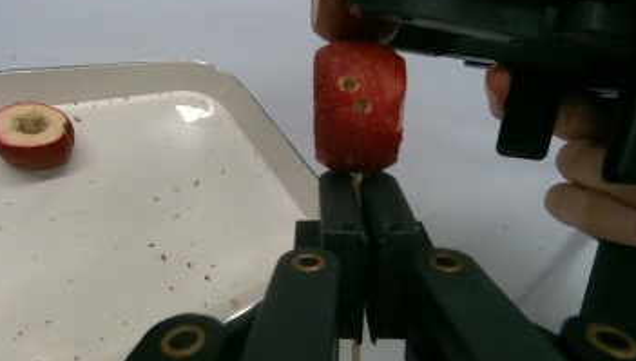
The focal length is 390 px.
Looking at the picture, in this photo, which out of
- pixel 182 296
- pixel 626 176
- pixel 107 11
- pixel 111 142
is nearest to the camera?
pixel 626 176

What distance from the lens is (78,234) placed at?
0.154m

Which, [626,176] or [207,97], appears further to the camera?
[207,97]

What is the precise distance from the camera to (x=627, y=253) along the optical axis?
4.79 inches

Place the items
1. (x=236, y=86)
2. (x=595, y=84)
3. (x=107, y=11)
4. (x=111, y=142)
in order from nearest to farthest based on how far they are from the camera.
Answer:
(x=595, y=84) → (x=111, y=142) → (x=236, y=86) → (x=107, y=11)

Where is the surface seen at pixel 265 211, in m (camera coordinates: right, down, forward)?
(-0.026, 0.015, 0.195)

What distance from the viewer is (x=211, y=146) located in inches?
8.35

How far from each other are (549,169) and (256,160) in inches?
10.33

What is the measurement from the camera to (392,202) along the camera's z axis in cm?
8.5

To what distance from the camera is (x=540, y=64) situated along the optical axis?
0.129 meters

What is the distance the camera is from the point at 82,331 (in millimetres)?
133

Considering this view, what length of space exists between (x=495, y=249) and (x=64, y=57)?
280mm

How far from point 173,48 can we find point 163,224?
0.148 metres

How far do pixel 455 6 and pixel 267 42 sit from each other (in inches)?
10.69

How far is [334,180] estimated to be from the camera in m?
0.092

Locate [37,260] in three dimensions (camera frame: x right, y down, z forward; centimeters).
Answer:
(-10.3, 2.9, 14.3)

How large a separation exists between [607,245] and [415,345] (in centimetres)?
9.4

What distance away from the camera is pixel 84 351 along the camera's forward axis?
0.129 meters

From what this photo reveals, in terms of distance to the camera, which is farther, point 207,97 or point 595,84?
point 207,97

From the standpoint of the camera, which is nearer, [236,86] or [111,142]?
[111,142]

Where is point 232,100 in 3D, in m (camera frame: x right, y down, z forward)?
(-0.051, -0.048, 0.234)

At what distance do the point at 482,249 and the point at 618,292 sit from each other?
11.3 cm

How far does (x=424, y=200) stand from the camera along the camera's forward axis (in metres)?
0.250
